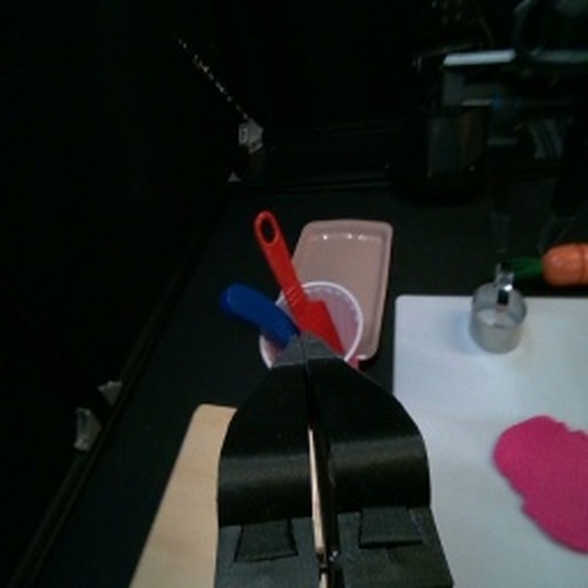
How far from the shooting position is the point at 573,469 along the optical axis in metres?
0.297

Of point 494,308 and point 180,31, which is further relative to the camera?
point 180,31

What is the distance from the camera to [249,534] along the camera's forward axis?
7.0 cm

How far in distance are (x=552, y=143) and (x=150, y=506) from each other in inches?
26.49

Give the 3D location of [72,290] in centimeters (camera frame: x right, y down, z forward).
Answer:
(-24.5, -0.3, 39.3)

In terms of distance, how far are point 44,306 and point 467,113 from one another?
1.819 ft

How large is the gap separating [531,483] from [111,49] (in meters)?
0.565

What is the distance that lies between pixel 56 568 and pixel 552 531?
1.450 feet

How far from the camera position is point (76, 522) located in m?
0.368

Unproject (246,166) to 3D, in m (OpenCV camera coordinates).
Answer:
(-0.097, -0.197, 0.736)

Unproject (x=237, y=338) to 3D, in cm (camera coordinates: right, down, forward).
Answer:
(-7.4, 4.3, 47.1)

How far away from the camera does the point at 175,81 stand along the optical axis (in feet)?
1.810

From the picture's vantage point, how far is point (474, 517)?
0.966 ft

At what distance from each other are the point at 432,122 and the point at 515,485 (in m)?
0.380

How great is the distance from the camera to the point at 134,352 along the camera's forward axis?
47.5 centimetres

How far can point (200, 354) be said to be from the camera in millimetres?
469

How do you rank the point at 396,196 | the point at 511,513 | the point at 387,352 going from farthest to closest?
the point at 396,196
the point at 387,352
the point at 511,513

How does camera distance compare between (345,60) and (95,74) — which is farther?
(345,60)

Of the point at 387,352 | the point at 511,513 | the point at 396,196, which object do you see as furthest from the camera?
the point at 396,196

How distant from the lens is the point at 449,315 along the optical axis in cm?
41.9

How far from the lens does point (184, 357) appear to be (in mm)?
473

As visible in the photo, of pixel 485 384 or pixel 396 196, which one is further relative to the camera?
pixel 396 196

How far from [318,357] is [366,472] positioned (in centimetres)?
4.8
